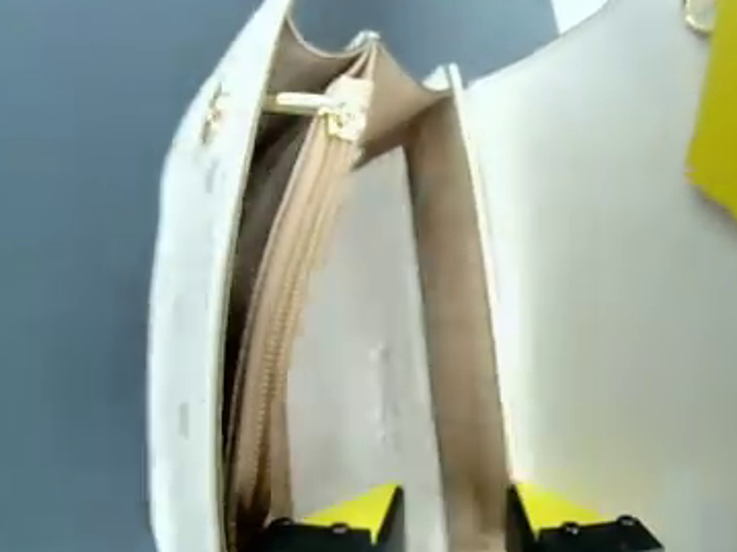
<question>camera to pixel column 678, row 93 distance pls
(Unit: centimeters)</question>
<answer>Approximately 6.6 cm.</answer>
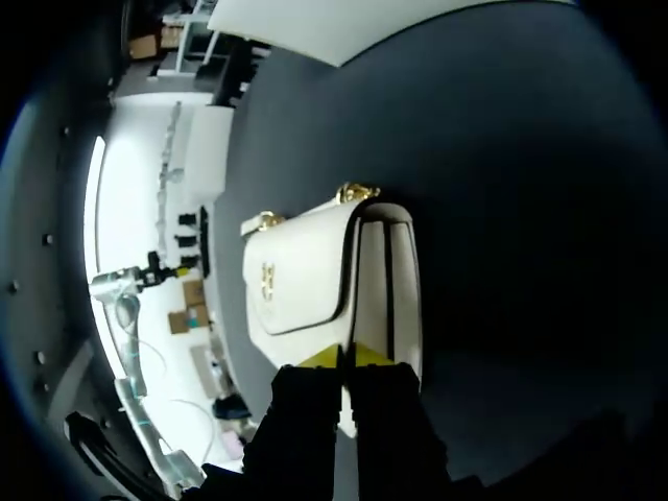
<question>camera to pixel column 506, row 232 distance pls
(Unit: centimeters)</question>
<answer>Approximately 9.2 cm.</answer>
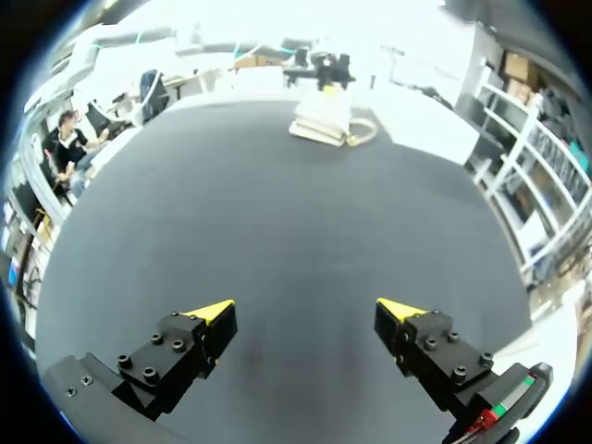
<question>camera to pixel column 335, row 103 distance pls
(Unit: centimeters)</question>
<answer>Approximately 46.0 cm.</answer>
